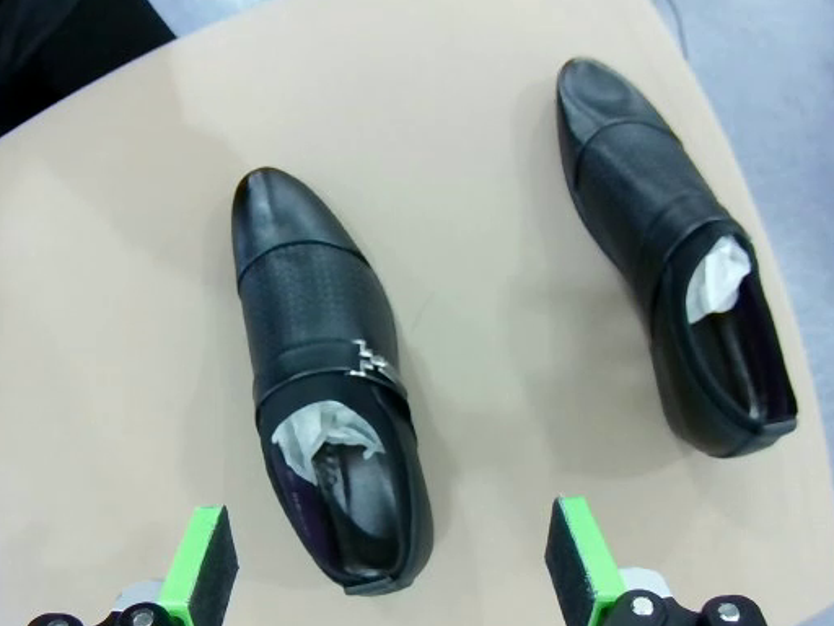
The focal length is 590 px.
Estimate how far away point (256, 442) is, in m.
0.390
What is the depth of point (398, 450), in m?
0.304
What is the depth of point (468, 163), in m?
0.386
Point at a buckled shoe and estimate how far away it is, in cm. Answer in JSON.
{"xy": [326, 385], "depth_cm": 29.5}
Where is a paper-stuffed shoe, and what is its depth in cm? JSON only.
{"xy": [676, 304], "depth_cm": 28.1}
